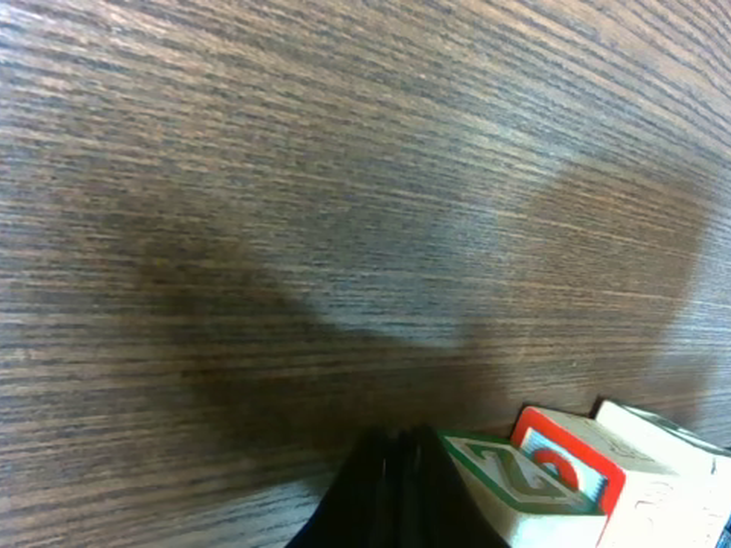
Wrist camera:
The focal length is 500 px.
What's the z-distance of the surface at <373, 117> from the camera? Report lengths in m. 0.083 m or so.
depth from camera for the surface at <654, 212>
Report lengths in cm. Around 12.9 cm.
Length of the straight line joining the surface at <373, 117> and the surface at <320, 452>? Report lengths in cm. About 6.2 cm.
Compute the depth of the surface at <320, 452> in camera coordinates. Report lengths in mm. 95 mm from the camera.
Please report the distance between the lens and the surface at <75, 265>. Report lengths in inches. It's roughly 2.7 in from the lens.
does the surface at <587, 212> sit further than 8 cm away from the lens yes
